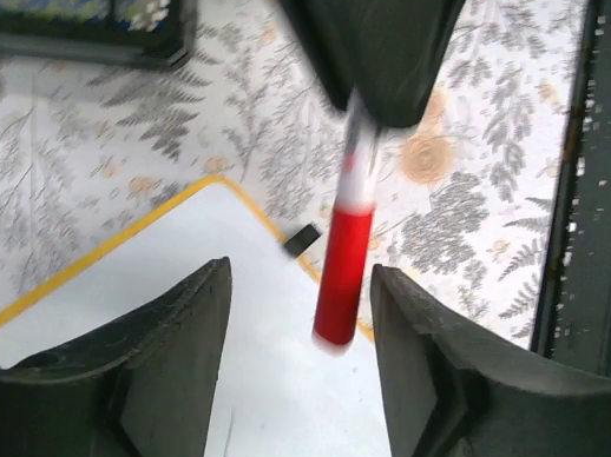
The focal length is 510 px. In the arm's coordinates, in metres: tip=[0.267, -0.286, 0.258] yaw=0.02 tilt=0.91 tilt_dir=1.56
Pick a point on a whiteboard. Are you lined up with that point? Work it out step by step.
Whiteboard: at (296, 428)
Where the gripper would land if lowered straight down: (289, 252)
Offset right in the image: about 0.003 m
Offset up in the image: about -0.098 m
Image right, in the arm's axes = (cos(yaw), sin(yaw)) = (cos(0.02), sin(0.02)) = (1.000, 0.020)
Image up, in the arm's axes = (-sin(yaw), cos(yaw)) = (-0.020, 1.000)
Move = offset right * image right + offset up * image up = 0.003 * (1.000, 0.020) + (-0.098) * (-0.020, 1.000) = (0.005, -0.098) m
New position = tip + move = (0.267, -0.286) + (0.005, -0.098) = (0.272, -0.384) m
Length of the move = sqrt(0.005^2 + (-0.098)^2) = 0.098 m
Lined up (within 0.02 m)? 0.098 >= 0.02, so no
